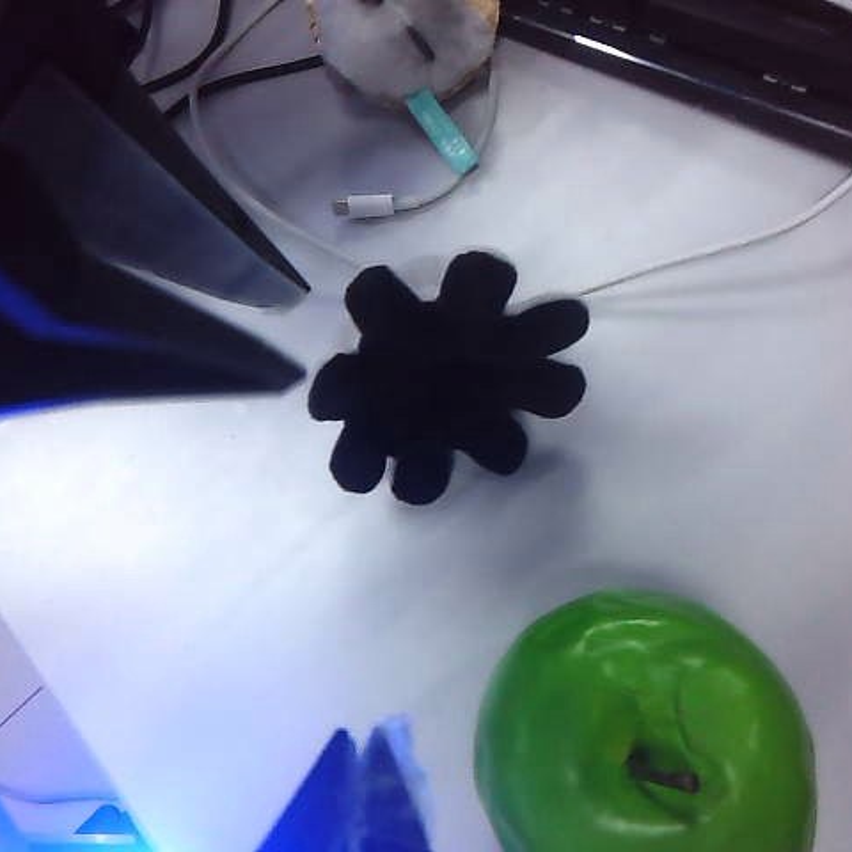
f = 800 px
how much do we translate the arm in the plane normal to the approach direction to target the keyboard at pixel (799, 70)
In millimetres, please. -> right: 130 millimeters, up: 40 millimeters
How far do I need to slide sideways to line up with the apple, in millimetres? -> right: 55 millimeters
Estimate how much forward motion is left before the fingertips draw even with the keyboard. In millimetres, please. -> approx. 241 millimeters
What's the distance from my viewpoint to the apple, in millimetres? -> approx. 183 millimeters
